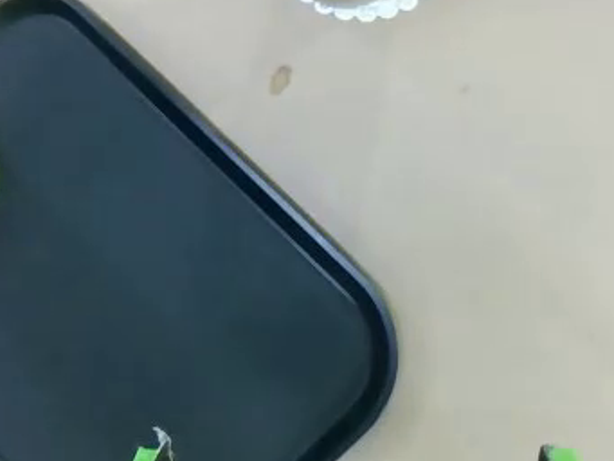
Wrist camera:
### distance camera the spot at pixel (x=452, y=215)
0.333 meters

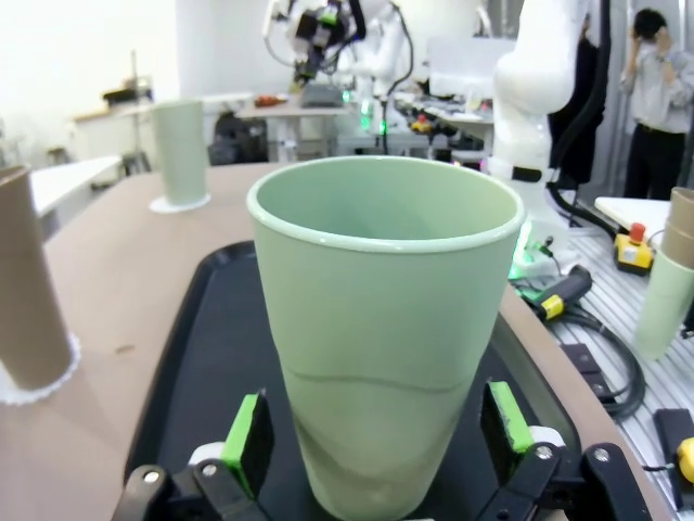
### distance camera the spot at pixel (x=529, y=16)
0.497 meters

